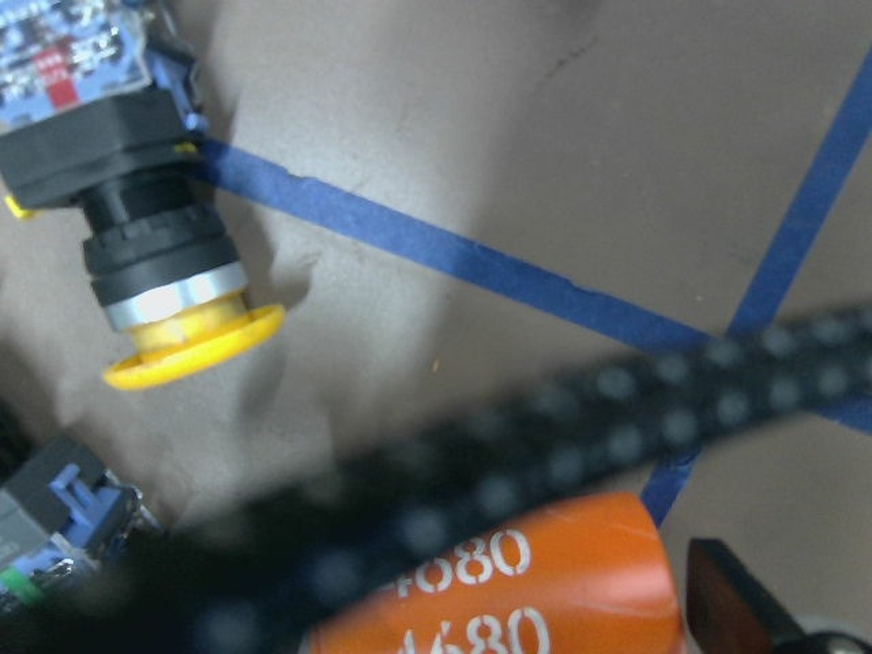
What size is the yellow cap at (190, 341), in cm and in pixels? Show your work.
Actual size ≈ 3.8 cm
Edge pixels: (103, 372), (282, 309)
Size in the image = sqrt((282 - 103)^2 + (372 - 309)^2) = 190 px
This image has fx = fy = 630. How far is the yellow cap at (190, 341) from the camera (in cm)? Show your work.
Distance from the camera = focal length * actual size / size in the image = 630 * 3.8 / 190 = 12.6 cm
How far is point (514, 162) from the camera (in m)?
0.148
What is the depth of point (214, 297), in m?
0.125
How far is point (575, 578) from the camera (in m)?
0.137
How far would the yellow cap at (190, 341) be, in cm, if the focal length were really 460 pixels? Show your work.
Distance from the camera = focal length * actual size / size in the image = 460 * 3.8 / 190 = 9.2 cm
